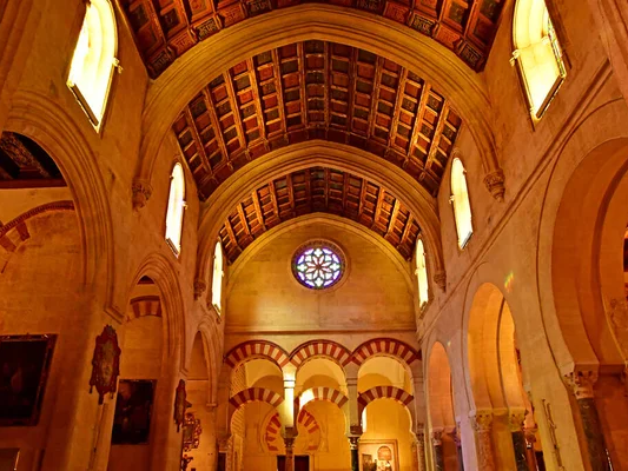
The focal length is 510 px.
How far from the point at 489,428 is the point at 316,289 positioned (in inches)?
292

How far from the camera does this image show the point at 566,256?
6516 mm

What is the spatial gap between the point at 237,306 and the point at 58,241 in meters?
8.23

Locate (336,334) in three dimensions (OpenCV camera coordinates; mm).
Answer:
(662, 2941, 15140)

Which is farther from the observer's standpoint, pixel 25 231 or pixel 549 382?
pixel 25 231

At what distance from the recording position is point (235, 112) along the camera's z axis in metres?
11.4

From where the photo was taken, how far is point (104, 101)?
743 cm

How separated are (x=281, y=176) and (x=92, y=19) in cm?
672

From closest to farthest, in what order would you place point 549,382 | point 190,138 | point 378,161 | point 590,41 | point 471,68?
point 590,41, point 549,382, point 471,68, point 190,138, point 378,161

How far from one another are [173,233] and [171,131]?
2.07 meters

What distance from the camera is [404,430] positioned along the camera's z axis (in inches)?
762

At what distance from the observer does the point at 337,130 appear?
13117mm

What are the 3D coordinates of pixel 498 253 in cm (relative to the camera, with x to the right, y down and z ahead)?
(302, 30, 838)

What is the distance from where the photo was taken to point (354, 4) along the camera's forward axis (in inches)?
375

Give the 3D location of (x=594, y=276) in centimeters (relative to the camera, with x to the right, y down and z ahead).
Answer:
(353, 51, 645)

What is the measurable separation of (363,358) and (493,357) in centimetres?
558

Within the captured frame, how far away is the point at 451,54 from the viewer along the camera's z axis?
30.1 feet

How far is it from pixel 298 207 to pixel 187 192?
5.42m

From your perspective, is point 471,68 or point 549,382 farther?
point 471,68

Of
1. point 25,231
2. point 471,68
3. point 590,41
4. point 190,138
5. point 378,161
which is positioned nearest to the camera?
point 590,41

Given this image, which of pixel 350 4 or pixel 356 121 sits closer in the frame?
pixel 350 4

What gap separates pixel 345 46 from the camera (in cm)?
1049

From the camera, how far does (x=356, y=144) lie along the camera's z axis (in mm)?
13304
